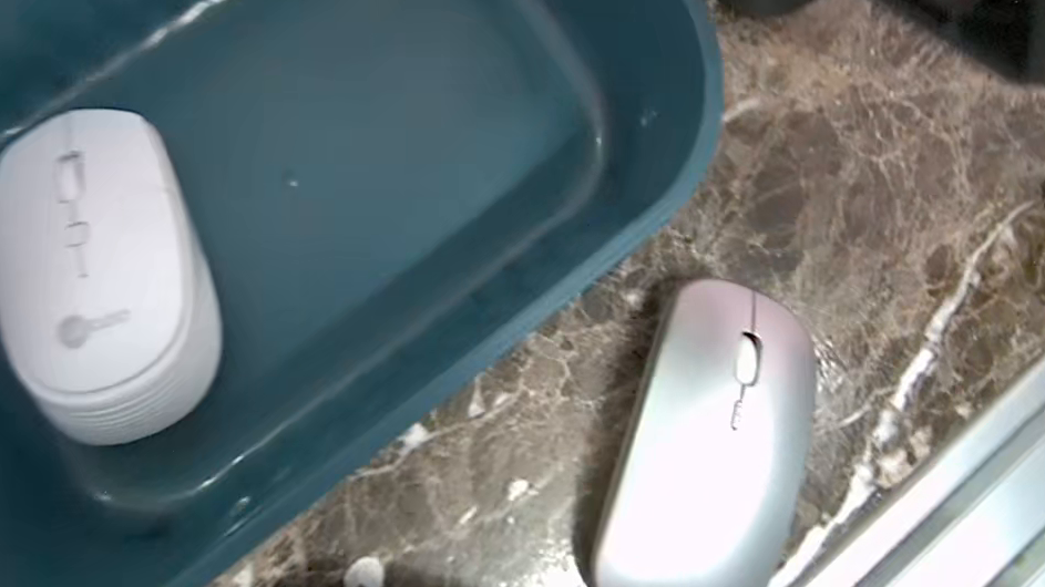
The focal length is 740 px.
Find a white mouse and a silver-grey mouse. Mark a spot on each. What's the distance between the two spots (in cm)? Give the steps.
White mouse: at (103, 292), depth ≈ 22.1 cm
Silver-grey mouse: at (716, 450), depth ≈ 23.9 cm
Difference in the image plane ≈ 19.5 cm
Depth difference = 23.9 - 22.1 = 1.8 cm
Straight-line distance = √(difference in the image plane² + depth difference²) = √(19.5² + 1.8²) = 19.6 cm
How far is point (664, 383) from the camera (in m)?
0.24
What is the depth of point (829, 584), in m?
0.26
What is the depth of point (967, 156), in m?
0.28
